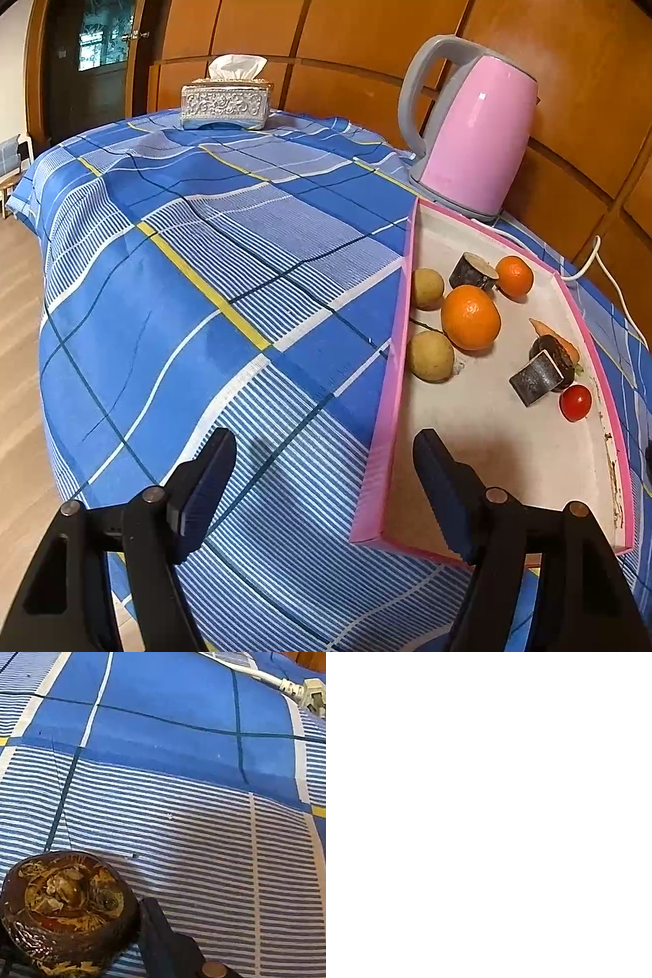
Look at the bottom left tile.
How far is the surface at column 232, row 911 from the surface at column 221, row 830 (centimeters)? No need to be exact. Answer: 4 centimeters.
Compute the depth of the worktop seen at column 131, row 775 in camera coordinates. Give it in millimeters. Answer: 168 millimeters.
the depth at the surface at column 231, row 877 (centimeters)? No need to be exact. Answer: 15 centimeters.
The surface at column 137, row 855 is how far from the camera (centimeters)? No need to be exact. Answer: 14 centimeters.
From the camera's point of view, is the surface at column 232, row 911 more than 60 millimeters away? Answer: Yes.
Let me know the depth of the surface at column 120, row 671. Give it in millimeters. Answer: 227 millimeters.
